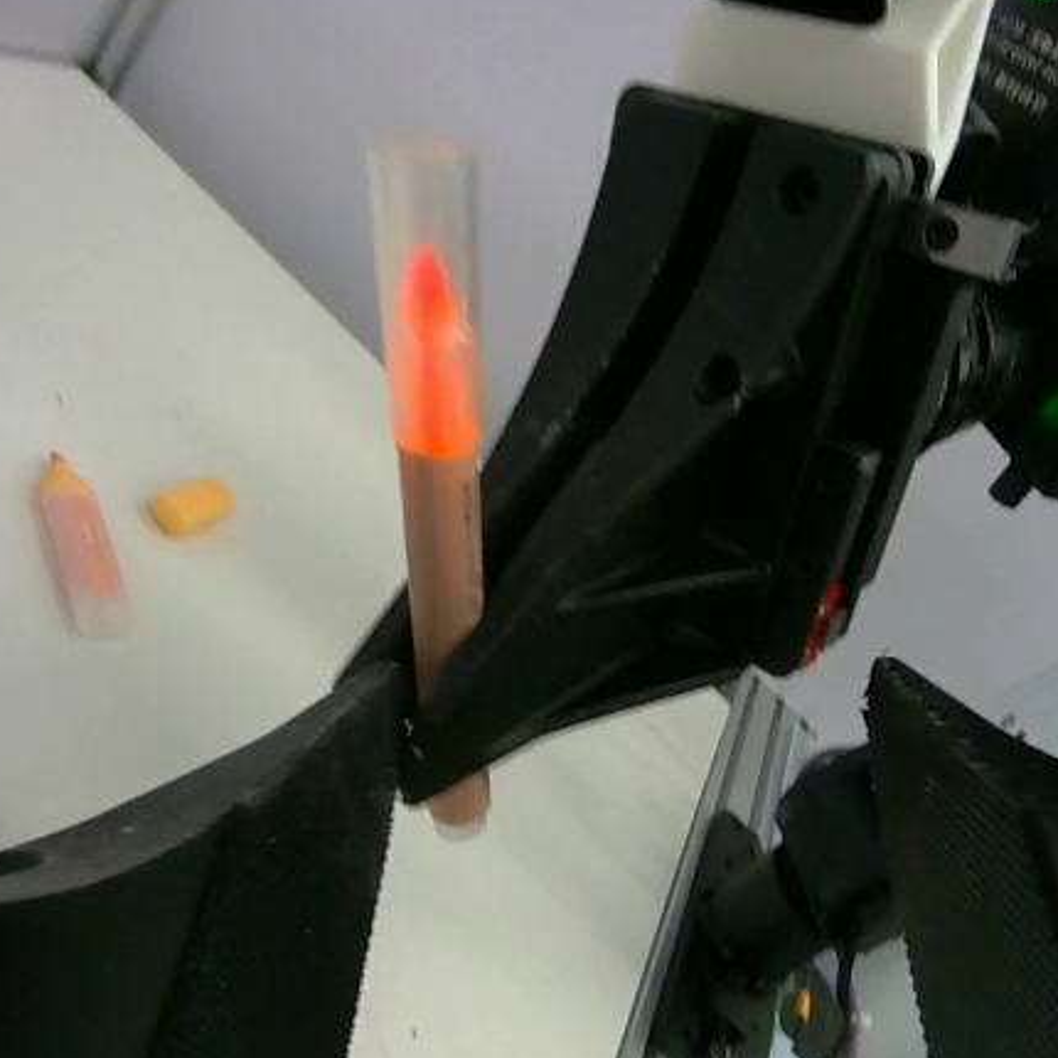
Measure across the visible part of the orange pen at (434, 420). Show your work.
Actual size: about 1.1 cm
Opposite edges: (395, 422), (481, 419)
Apparent size = sqrt((481 - 395)^2 + (422 - 419)^2) = 86 px
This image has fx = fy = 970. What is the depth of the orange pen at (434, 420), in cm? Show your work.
Depth = focal length * actual size / apparent size = 970 * 1.1 / 86 = 12.4 cm
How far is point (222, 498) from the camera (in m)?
0.504
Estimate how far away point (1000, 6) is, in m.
0.206
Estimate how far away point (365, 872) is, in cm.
12.6
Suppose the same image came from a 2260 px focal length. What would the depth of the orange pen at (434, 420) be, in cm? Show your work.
Depth = focal length * actual size / apparent size = 2260 * 1.1 / 86 = 28.9 cm
